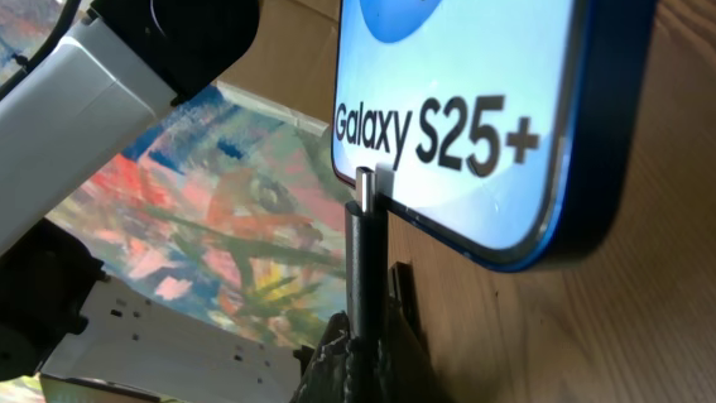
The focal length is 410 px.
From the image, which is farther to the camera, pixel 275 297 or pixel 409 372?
pixel 275 297

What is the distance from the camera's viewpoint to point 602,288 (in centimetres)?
31.7

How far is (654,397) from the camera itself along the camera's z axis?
264 mm

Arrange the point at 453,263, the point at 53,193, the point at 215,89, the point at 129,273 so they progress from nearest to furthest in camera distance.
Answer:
1. the point at 53,193
2. the point at 453,263
3. the point at 215,89
4. the point at 129,273

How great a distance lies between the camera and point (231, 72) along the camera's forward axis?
2.490 ft

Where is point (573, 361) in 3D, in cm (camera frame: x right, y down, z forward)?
(16.8, 12.5, 32.1)

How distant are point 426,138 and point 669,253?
30.3 cm

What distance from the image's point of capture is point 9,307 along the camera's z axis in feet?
0.870

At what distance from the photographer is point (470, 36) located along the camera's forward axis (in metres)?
0.052

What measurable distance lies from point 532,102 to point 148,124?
0.210 metres

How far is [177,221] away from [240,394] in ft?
2.662

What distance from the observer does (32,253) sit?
288 mm

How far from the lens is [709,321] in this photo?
9.86 inches

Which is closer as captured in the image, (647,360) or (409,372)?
(409,372)

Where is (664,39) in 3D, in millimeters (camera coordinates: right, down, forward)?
(252, -133, 332)

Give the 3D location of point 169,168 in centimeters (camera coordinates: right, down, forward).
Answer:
(-43.8, -7.7, 94.6)

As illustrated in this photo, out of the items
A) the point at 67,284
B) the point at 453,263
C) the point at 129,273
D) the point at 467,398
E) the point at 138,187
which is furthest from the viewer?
the point at 129,273

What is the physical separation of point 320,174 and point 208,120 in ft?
0.897

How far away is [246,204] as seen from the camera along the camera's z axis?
103.0 cm

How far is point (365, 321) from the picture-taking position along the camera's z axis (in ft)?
0.252

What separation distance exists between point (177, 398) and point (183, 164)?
707 mm

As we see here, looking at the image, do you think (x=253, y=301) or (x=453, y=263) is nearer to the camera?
(x=453, y=263)

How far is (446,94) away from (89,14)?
194mm
